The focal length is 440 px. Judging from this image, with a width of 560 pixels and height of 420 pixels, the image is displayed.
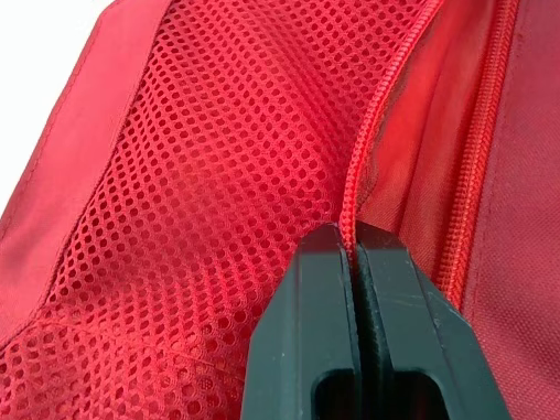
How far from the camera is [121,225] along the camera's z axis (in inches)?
4.78

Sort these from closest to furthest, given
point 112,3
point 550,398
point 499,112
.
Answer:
point 550,398 < point 499,112 < point 112,3

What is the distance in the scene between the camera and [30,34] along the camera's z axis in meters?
0.24

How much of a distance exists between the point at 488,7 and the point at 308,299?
0.10 m

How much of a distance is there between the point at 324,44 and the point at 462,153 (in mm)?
55

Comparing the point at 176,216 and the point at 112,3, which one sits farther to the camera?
the point at 112,3

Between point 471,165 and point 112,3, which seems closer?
point 471,165

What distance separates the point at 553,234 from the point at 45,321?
0.13 meters

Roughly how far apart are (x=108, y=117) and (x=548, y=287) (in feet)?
0.47

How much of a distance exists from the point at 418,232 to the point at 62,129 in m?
0.15

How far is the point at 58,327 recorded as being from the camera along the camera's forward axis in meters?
0.12

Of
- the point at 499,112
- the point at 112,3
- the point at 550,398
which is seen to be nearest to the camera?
the point at 550,398

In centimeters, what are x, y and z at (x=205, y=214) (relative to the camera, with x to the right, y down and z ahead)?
(-1.9, 0.1, 11.4)

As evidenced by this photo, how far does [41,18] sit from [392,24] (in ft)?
0.70

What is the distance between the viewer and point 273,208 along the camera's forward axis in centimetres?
10.9

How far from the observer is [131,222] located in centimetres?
12.1

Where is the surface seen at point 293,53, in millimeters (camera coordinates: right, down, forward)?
(4, -48, 130)

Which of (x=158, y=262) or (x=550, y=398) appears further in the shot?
(x=158, y=262)

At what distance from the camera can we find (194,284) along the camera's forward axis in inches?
4.20

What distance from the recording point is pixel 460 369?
5.7cm

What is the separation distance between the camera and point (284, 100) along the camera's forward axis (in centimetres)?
12.2

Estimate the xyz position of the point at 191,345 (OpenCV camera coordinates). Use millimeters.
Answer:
(-19, 29, 96)

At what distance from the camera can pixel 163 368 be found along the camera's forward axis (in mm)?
97
